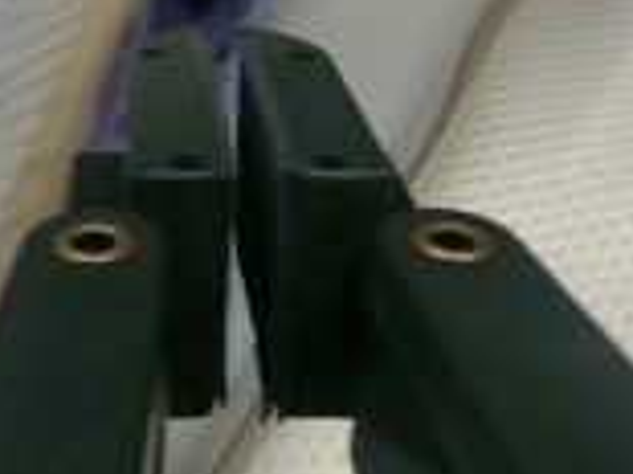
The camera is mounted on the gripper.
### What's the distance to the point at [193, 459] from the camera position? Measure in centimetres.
Approx. 16.7cm.

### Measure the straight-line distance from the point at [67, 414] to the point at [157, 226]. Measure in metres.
Approx. 0.022m.

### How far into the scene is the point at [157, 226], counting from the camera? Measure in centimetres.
Approx. 7.5cm.

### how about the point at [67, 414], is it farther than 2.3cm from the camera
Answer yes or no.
Yes.

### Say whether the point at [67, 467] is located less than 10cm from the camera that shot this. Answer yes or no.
Yes.

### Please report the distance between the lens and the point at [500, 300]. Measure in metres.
Approx. 0.070m.

